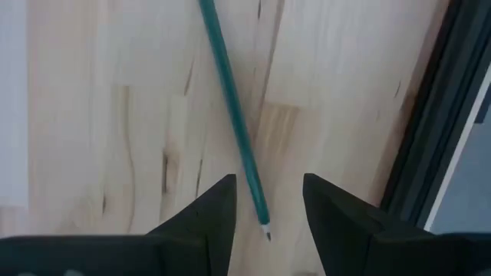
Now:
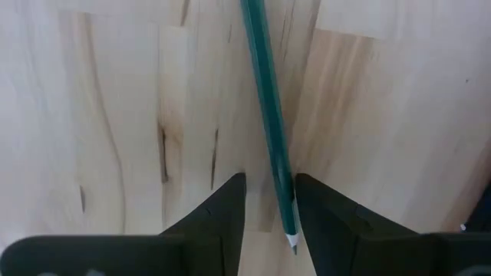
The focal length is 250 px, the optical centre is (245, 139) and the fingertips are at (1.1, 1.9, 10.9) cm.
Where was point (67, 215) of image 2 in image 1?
[90, 216]
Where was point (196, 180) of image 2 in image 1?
[185, 191]
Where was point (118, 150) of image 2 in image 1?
[135, 170]
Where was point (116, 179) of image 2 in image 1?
[131, 190]
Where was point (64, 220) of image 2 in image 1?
[87, 219]
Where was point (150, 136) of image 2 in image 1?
[157, 160]
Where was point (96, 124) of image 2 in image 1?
[123, 152]
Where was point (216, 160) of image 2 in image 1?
[200, 177]
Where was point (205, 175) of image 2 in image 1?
[192, 188]
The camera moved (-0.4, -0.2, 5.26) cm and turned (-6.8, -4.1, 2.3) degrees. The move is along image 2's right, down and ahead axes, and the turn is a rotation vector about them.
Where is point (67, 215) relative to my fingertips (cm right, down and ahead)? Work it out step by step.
Match in image 1: (90, 216)
Lens distortion: small
Without the rotation = (90, 216) rotated by (6.8, 4.1, -2.3) degrees = (120, 188)
Shift in x = 120 − 67 = 53 px
Pixels from centre = 120 − 245 = -125 px
Depth = (focal length × move right − pixels from centre × move ahead) ÷ shift = (250 × (-0.4) − (-125) × 5.26) ÷ 53 = (-100 − (-657.5)) ÷ 53 = 557.5 ÷ 53 = 10.5 cm
Right of the camera = (x − centre x) × depth ÷ focal length = (67 − 245) × 10.5 ÷ 250 = -7.5 cm
Down from the camera = (y − centre y) × depth ÷ focal length = (215 − 139) × 10.5 ÷ 250 = 3.2 cm
Offset = (right, down, depth) − fingertips = (-7.5, 3.2, 10.5) − (1.1, 1.9, 10.9) = (-8.6, 1.3, -0.4) cm
If I closed now, would that point be between the fingertips? no
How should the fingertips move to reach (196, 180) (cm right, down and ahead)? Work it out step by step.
Match in image 1: (185, 191)
Lens distortion: small
Without the rotation = (185, 191) rotated by (6.8, 4.1, -2.3) degrees = (206, 162)
Shift in y = 162 − 180 = -18 px
Pixels from centre = 162 − 139 = 23 px
Depth = (focal length × move down − pixels from centre × move ahead) ÷ shift = (250 × (-0.2) − 23 × 5.26) ÷ (-18) = (-50 − 120.98) ÷ (-18) = -170.98 ÷ (-18) = 9.5 cm
Right of the camera = (x − centre x) × depth ÷ focal length = (196 − 245) × 9.5 ÷ 250 = -1.9 cm
Down from the camera = (y − centre y) × depth ÷ focal length = (180 − 139) × 9.5 ÷ 250 = 1.6 cm
Offset = (right, down, depth) − fingertips = (-1.9, 1.6, 9.5) − (1.1, 1.9, 10.9) = (-3.0, -0.3, -1.4) cm
If I closed now, would that point be between the fingertips? maybe
